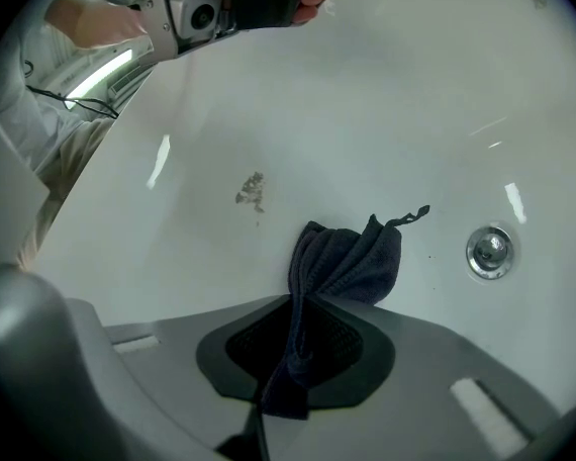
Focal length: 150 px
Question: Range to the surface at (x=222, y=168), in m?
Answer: 0.14 m

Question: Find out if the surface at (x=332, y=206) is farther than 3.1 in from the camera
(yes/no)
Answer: yes

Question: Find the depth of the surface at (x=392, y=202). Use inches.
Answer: 6 in

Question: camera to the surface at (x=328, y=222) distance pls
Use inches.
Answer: 6 in

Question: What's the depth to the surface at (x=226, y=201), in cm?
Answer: 13 cm

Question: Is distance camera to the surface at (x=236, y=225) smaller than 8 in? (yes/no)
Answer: yes

